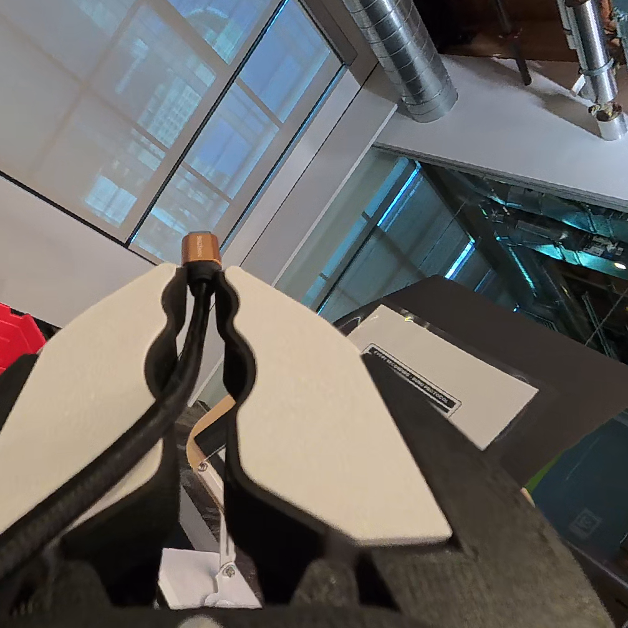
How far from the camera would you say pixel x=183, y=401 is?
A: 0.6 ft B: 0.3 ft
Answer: B
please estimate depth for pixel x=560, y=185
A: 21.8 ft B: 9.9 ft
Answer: B
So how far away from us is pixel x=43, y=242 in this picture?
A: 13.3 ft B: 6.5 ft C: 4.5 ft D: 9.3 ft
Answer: D
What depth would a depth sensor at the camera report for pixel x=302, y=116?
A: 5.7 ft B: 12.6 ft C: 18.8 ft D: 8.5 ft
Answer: B
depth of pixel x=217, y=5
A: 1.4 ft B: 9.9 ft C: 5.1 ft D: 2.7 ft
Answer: B
